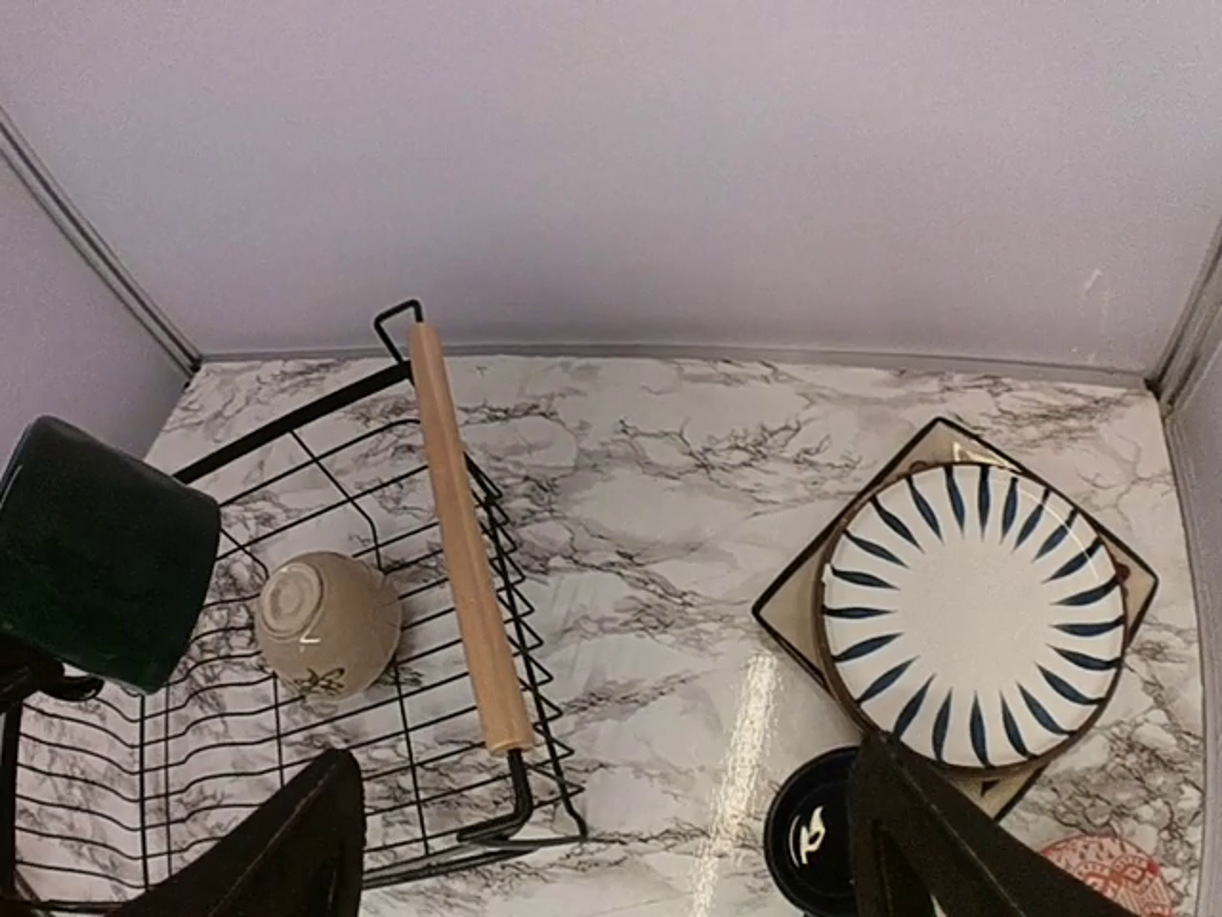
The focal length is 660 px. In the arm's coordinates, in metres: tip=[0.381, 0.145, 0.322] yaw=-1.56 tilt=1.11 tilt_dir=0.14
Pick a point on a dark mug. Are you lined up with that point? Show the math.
Dark mug: at (107, 543)
Going straight down, the gripper lands at: (732, 848)
Error right in the picture ≈ -0.176 m
Error up in the picture ≈ 0.072 m
Picture right, in the arm's axes = (cos(yaw), sin(yaw)) = (cos(-1.56), sin(-1.56)) = (0.011, -1.000)
Picture up, in the arm's axes = (-sin(yaw), cos(yaw)) = (1.000, 0.011)
Move = error right * picture right + error up * picture up = -0.176 * (0.011, -1.000) + 0.072 * (1.000, 0.011) = (0.070, 0.177) m
Target = tip + move = (0.381, 0.145) + (0.070, 0.177) = (0.451, 0.322) m
Distance to move = sqrt(0.070^2 + 0.177^2) = 0.190 m
Lined up (within 0.02 m)? 0.190 >= 0.02, so no
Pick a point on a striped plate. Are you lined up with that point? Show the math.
Striped plate: at (974, 606)
Going straight down, the gripper lands at: (732, 848)
Error right in the picture ≈ 0.166 m
Error up in the picture ≈ 0.119 m
Picture right, in the arm's axes = (cos(yaw), sin(yaw)) = (cos(-1.56), sin(-1.56)) = (0.011, -1.000)
Picture up, in the arm's axes = (-sin(yaw), cos(yaw)) = (1.000, 0.011)
Move = error right * picture right + error up * picture up = 0.166 * (0.011, -1.000) + 0.119 * (1.000, 0.011) = (0.121, -0.165) m
Target = tip + move = (0.381, 0.145) + (0.121, -0.165) = (0.502, -0.020) m
Distance to move = sqrt(0.121^2 + (-0.165)^2) = 0.205 m
Lined up (within 0.02 m)? 0.205 >= 0.02, so no
